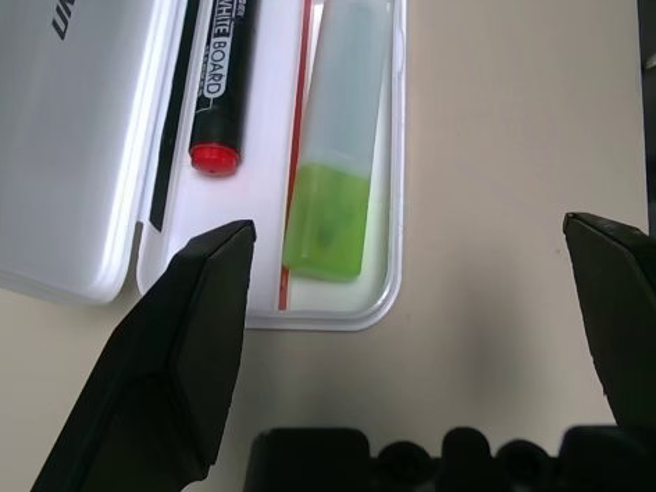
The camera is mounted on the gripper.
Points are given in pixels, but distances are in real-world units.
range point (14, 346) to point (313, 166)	4.7 in.
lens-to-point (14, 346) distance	7.8 in.
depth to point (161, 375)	3.2 in.
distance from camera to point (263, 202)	7.9 in.
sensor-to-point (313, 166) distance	7.4 in.
